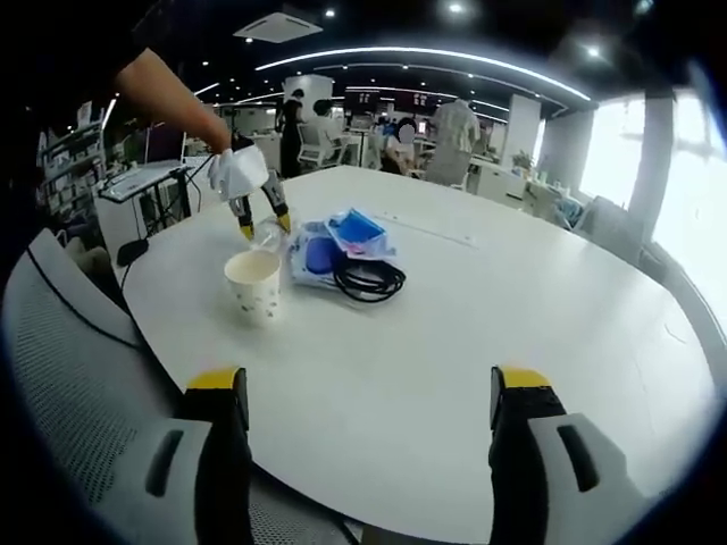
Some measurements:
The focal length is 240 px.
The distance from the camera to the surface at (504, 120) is 403.2 cm.
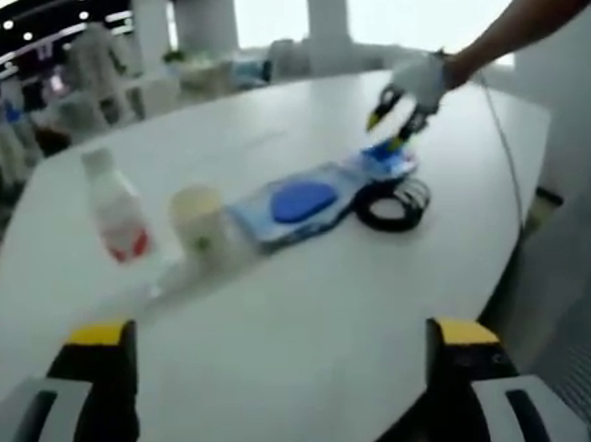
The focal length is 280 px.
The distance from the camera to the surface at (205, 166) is 55.6 cm.
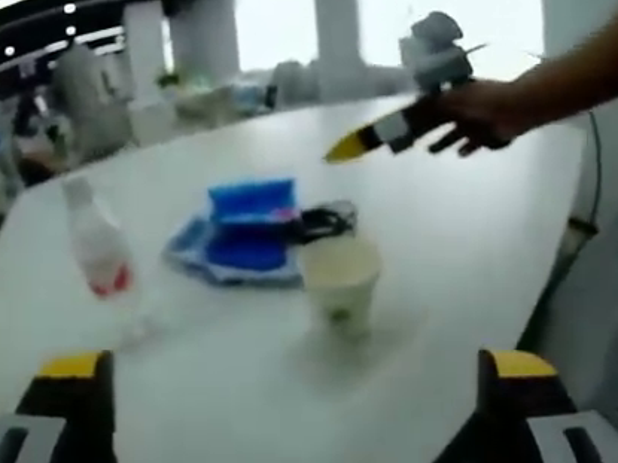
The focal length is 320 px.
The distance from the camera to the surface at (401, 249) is 41.3 cm.
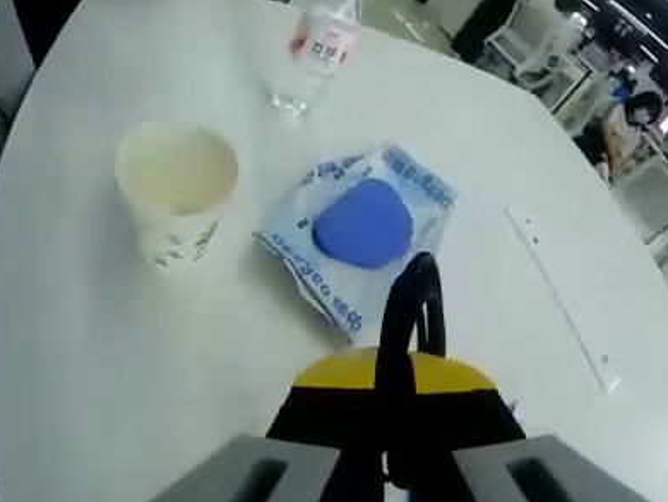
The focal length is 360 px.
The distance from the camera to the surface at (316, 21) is 28.1 cm.
